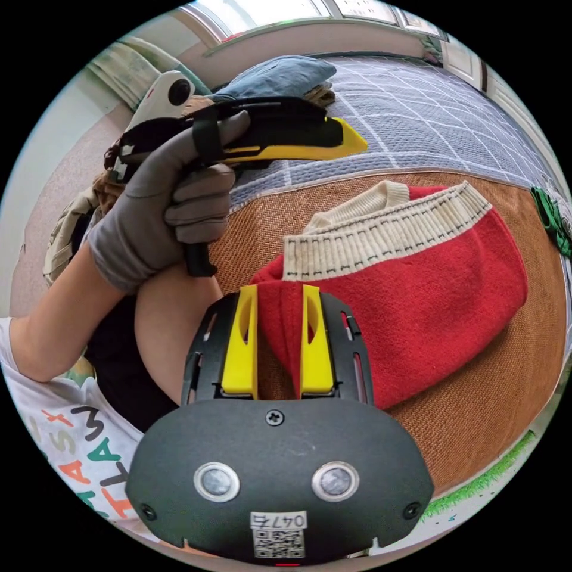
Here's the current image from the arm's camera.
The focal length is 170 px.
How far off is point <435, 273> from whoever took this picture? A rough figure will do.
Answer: Maybe 16 centimeters.
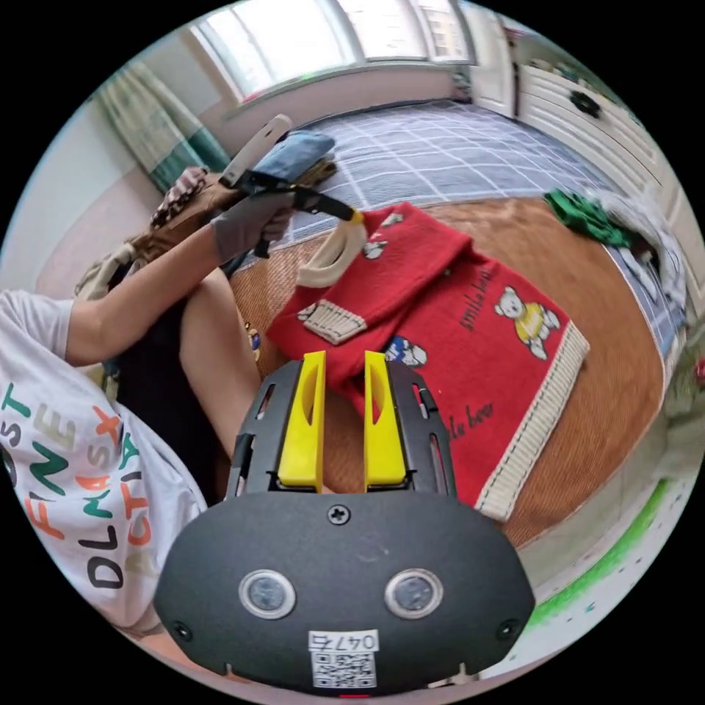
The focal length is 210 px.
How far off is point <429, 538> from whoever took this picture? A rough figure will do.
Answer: Maybe 4 centimeters.
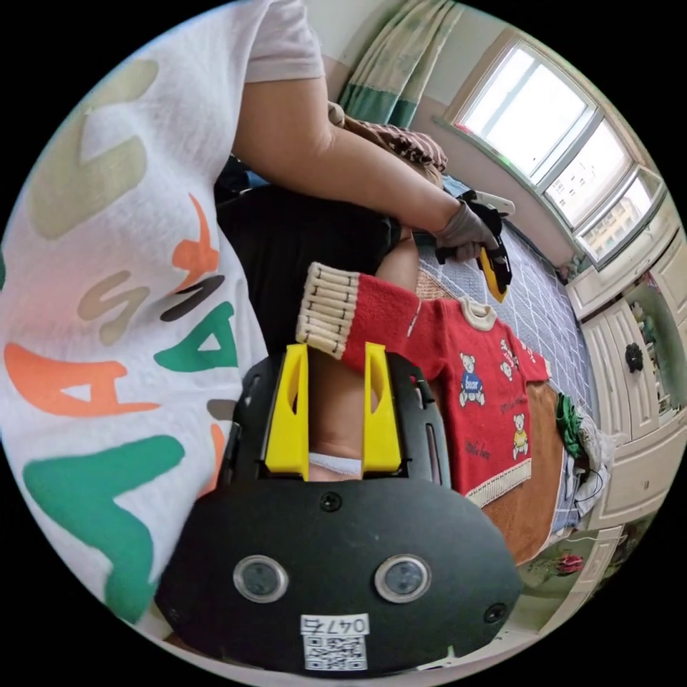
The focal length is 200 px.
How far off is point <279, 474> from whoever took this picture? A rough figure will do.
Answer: Maybe 6 centimeters.
